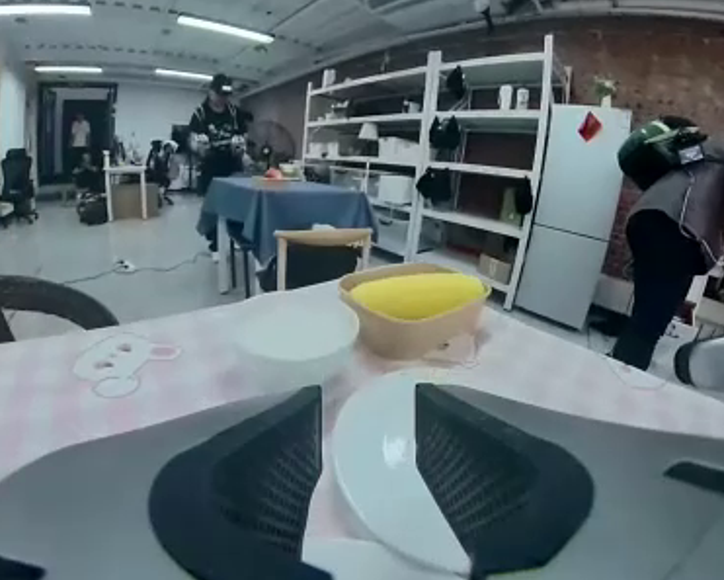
Q1. I need to know which of the surface at (537,385) and the surface at (543,118) is farther from the camera.
A1. the surface at (543,118)

Q2. The surface at (428,43) is how far from the camera? Give it in meters.
A2. ~2.71 meters

Q3. Checking: how far is the surface at (490,153) from my camera right now? Give it in meters.
A3. ~2.52 meters

Q4. The surface at (365,360) or the surface at (180,26), which one's closer?
A4. the surface at (365,360)

Q5. distance the surface at (365,360) and the surface at (537,385)
Give it in meters.
A5. ~0.16 meters

Q6. How far does the surface at (123,190) lie from the point of view of this shot? Give it in meters.
A6. ~3.41 meters

Q7. Estimate the true distance between the surface at (543,118) and the surface at (123,190). Give it in meters.
A7. ~5.03 meters

Q8. Please determine how far apart the surface at (180,26) and the surface at (428,43) are. Give it in meters.
A8. ~3.53 meters

